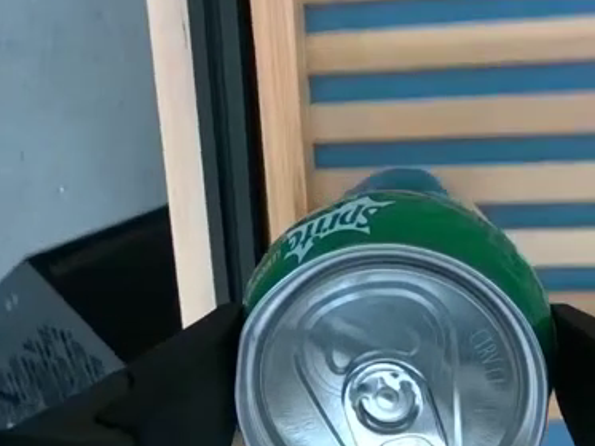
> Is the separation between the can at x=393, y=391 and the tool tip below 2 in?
yes
